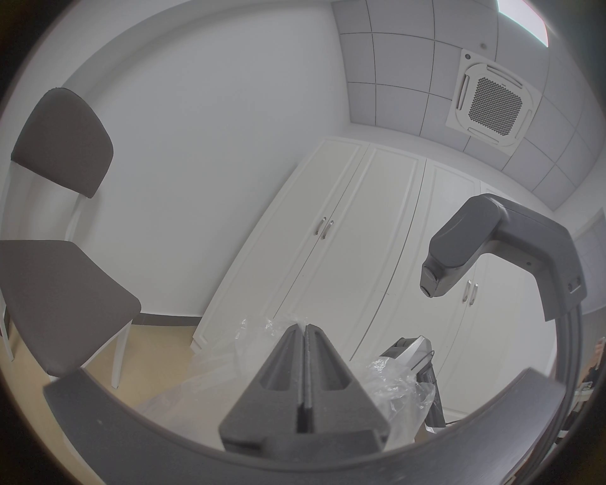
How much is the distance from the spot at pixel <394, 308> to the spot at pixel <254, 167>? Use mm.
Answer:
1135
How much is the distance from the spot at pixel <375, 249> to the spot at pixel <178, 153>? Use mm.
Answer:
1036
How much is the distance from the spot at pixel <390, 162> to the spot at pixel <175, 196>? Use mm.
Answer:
1231
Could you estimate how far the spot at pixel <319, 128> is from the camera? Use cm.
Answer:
138.7
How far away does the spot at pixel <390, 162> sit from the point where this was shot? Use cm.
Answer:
88.1
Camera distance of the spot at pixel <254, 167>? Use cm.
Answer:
100.8
